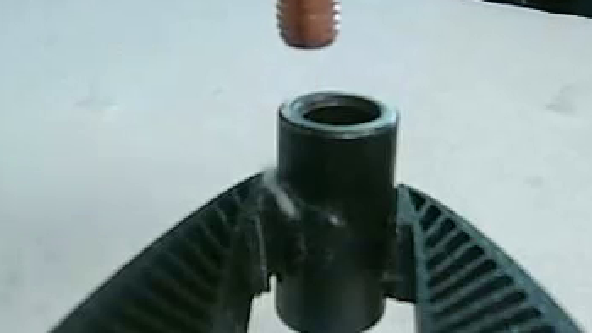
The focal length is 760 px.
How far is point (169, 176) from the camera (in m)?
0.34
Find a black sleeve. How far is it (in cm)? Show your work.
Pixel: (337, 208)
Opposite edges: (262, 214), (395, 216)
Size in pixels = sqrt((395 - 262)^2 + (216 - 214)^2) = 133 px
True size ≈ 2.4 cm
Depth = focal length * true size / size in pixels = 760 * 2.4 / 133 = 13.7 cm
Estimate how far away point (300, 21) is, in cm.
12.8
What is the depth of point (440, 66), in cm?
41.3
